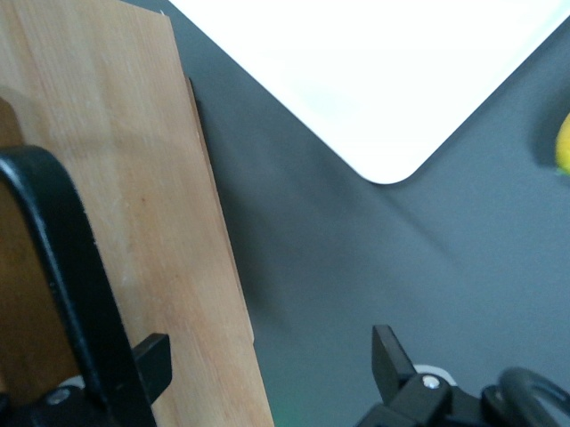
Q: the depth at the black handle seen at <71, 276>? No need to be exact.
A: 8 cm.
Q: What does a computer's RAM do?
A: It temporarily stores the data and programs the computer is actively using.
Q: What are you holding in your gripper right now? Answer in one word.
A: Nothing
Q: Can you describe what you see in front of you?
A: A light wooden piece fills the left side, with a curved black bar in front of it. A bright white flat object with a rounded corner lies on a grey surface, and part of something yellow shows at the right edge. Black gripper parts are visible along the bottom.
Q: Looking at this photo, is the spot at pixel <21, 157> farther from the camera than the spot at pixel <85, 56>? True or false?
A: False.
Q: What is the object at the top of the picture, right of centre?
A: A flat white panel or tray
